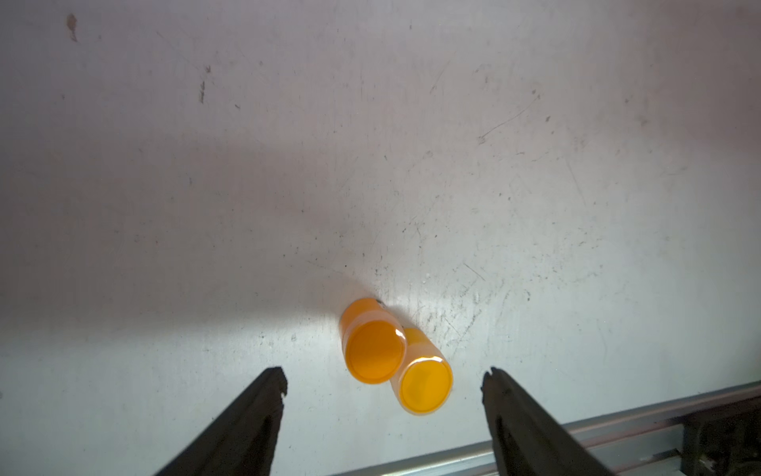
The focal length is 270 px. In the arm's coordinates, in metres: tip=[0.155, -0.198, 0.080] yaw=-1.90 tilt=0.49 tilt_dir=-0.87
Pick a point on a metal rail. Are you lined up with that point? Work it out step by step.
Metal rail: pixel (618, 420)
Where the gripper would land: (361, 336)
Gap right in the image ≈ 0.225 m
Gap up in the image ≈ -0.105 m
Image right, in the arm's axes = (cos(yaw), sin(yaw)) = (cos(-1.90), sin(-1.90)) = (-0.323, -0.946)
Image up, in the arm's axes = (-sin(yaw), cos(yaw)) = (0.946, -0.323)
Move = gap right * image right + gap up * image up = 0.225 * (-0.323, -0.946) + (-0.105) * (0.946, -0.323) = (-0.172, -0.179) m
Target = tip + move = (0.155, -0.198) + (-0.172, -0.179) = (-0.017, -0.377) m
Length of the move = sqrt((-0.172)^2 + (-0.179)^2) = 0.248 m
Lined up (within 0.02 m)? 0.248 >= 0.02, so no
